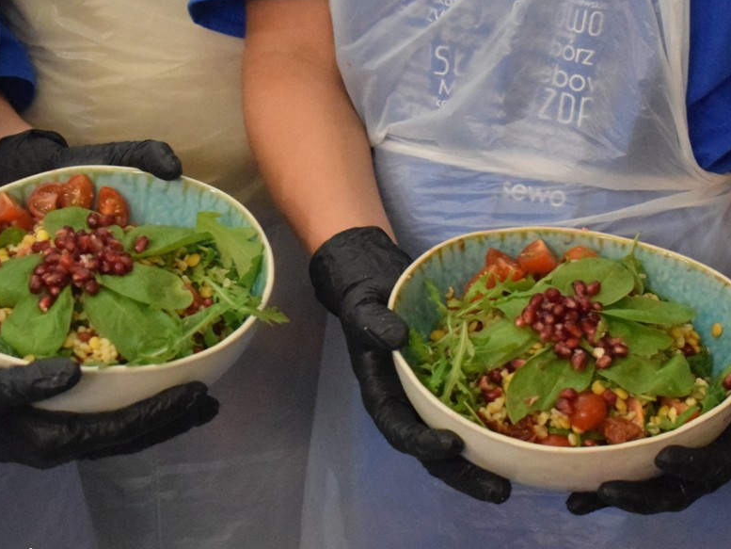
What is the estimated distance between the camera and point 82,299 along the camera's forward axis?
2.51 feet

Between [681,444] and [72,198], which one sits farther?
[72,198]

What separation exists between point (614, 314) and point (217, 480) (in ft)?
2.13

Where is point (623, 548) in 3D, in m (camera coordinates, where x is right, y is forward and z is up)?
(0.25, 0.94, -0.26)

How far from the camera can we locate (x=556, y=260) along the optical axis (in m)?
0.85

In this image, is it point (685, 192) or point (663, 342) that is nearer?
point (663, 342)

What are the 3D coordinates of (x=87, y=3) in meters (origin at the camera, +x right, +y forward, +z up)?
(-0.29, 1.02, 0.29)

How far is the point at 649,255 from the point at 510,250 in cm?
12

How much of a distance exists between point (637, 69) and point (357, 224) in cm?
28

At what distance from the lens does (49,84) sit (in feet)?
3.48

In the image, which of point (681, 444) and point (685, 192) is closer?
point (681, 444)

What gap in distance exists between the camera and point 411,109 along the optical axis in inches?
36.3

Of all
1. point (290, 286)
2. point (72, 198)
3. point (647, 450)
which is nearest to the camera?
point (647, 450)

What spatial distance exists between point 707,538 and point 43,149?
2.44ft

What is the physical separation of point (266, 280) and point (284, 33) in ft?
0.99

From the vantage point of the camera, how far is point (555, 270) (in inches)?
31.0

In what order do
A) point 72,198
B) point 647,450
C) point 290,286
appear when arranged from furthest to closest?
point 290,286 > point 72,198 > point 647,450

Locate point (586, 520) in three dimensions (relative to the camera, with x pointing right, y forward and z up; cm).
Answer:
(21, 93, -23)

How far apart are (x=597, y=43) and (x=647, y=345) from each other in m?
0.27

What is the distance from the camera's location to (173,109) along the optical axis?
1.07 m

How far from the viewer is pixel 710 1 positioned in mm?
832

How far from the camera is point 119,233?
32.6 inches

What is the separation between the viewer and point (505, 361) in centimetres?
74
